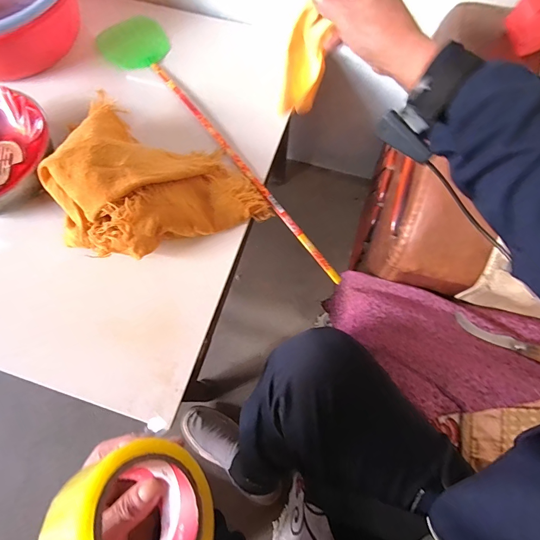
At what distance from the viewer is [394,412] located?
16.57 inches

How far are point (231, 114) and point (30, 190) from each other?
0.363 meters

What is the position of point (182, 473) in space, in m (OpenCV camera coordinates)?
(-0.073, 0.171, 0.283)

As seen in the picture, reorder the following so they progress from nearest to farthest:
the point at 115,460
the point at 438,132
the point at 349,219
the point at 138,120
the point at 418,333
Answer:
the point at 115,460 → the point at 438,132 → the point at 418,333 → the point at 138,120 → the point at 349,219

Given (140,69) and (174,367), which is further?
(140,69)

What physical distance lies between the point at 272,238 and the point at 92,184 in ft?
1.799

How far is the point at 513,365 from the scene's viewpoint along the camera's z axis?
49.1cm

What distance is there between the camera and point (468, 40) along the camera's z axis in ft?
1.662

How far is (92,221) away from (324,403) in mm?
399

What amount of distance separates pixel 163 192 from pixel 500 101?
41.3 centimetres

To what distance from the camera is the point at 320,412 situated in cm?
41.8

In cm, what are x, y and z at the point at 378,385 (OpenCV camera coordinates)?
(14.0, 14.9, 43.9)

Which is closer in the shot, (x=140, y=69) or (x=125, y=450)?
(x=125, y=450)

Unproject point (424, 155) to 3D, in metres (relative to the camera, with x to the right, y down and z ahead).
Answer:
(0.166, -0.124, 0.371)

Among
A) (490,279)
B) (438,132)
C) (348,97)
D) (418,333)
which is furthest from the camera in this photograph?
(348,97)

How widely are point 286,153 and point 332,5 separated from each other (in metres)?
0.710

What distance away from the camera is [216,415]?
80.8 centimetres

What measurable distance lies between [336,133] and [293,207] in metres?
0.240

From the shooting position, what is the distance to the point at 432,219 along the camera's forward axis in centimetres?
46.8

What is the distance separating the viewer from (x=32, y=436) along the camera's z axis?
0.818 metres

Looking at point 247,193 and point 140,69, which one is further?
point 140,69

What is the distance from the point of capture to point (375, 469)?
1.310 feet

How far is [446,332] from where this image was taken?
0.520m
